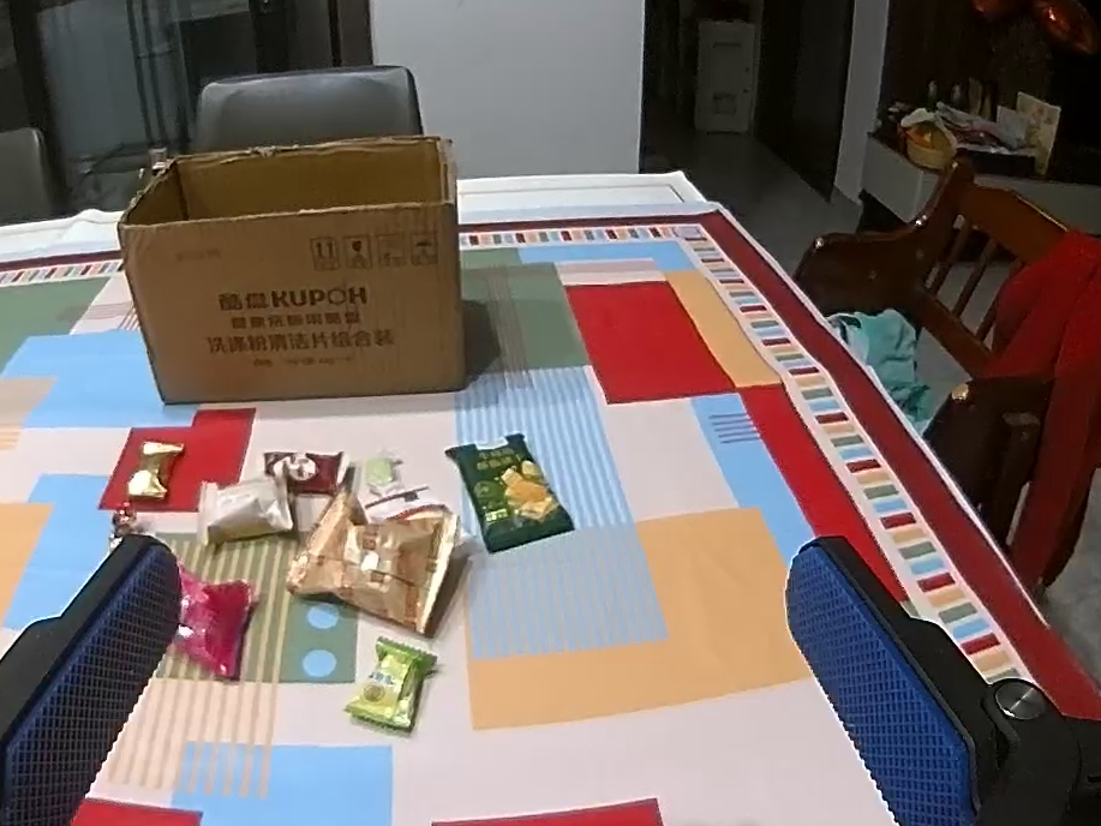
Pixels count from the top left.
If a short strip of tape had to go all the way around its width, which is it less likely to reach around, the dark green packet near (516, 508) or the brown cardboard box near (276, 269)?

the brown cardboard box

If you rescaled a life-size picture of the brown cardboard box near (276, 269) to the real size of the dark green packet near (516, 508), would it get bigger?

no

